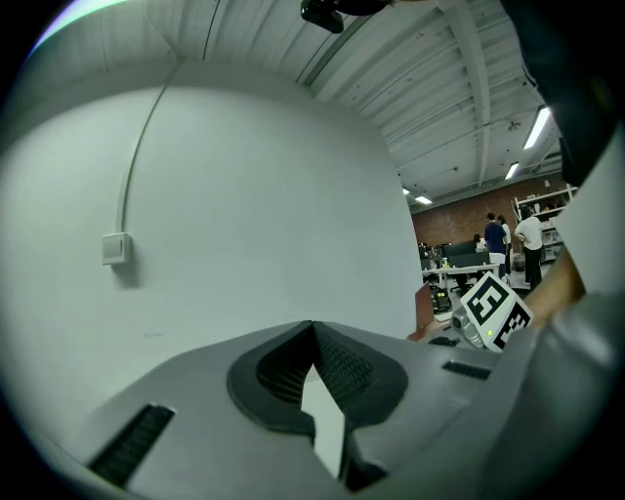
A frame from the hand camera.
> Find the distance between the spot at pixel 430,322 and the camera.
1121 mm
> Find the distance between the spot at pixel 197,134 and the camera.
408 mm
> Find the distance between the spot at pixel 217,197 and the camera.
443 mm
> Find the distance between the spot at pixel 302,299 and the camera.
566 mm
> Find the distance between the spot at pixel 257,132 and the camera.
559 mm
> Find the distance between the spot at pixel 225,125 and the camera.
474 mm
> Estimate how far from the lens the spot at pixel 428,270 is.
2852 mm
